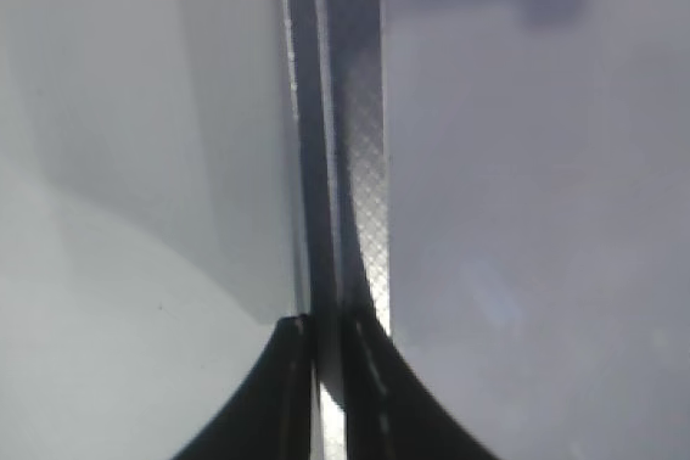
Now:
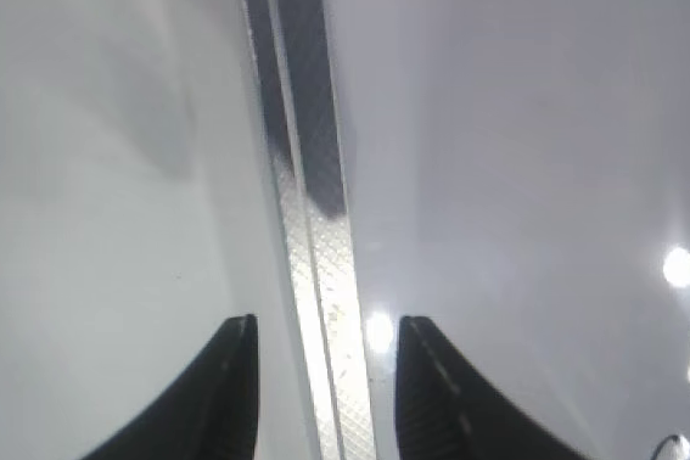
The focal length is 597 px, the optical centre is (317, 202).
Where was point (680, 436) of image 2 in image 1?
out of view
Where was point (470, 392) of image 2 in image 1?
on the gripper
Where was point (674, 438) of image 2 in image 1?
out of view
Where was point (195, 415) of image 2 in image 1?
on the gripper
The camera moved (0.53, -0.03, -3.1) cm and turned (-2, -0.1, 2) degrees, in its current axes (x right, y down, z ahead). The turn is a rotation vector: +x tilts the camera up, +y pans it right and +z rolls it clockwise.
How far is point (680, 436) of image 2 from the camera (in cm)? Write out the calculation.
Same point in image 1: out of view, so can't triangulate
Depth ≈ 18.8 cm
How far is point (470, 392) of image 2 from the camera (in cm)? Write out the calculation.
Same point in image 1: it moves with the camera, so can't triangulate
Depth ≈ 8.7 cm
